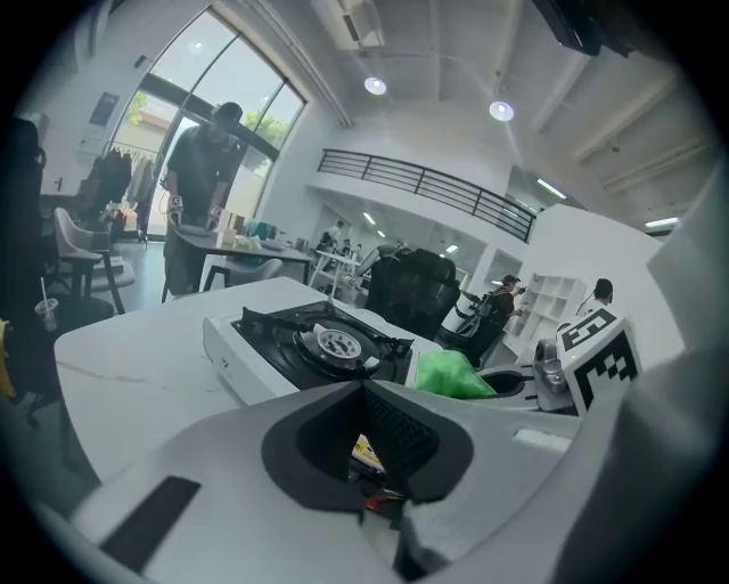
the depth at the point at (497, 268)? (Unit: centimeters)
Looks like 388 centimeters.
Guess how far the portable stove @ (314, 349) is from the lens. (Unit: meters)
Close to 0.21 meters.
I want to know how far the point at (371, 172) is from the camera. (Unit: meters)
Maybe 3.96 meters.
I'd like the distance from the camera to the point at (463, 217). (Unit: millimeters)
Close to 3521 millimeters.
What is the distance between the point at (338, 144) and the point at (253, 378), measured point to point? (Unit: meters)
Best guess: 5.97 meters.
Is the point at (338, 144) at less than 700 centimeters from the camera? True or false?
True.
